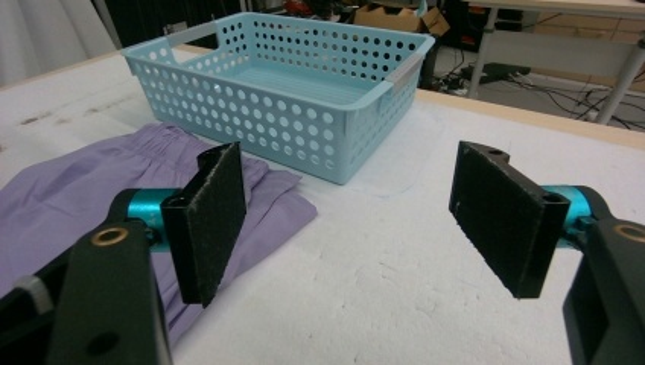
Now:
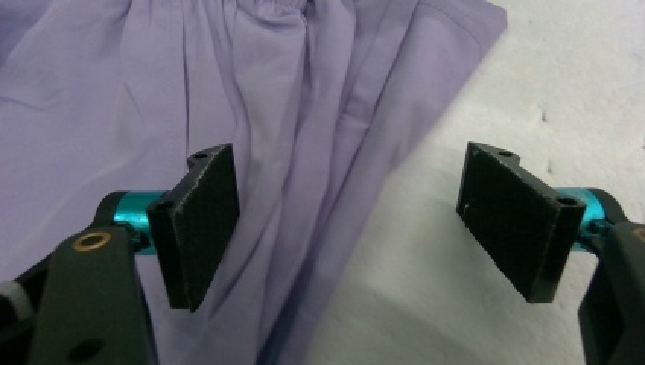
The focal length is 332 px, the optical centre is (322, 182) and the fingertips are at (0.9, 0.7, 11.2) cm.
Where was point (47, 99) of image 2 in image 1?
[80, 211]
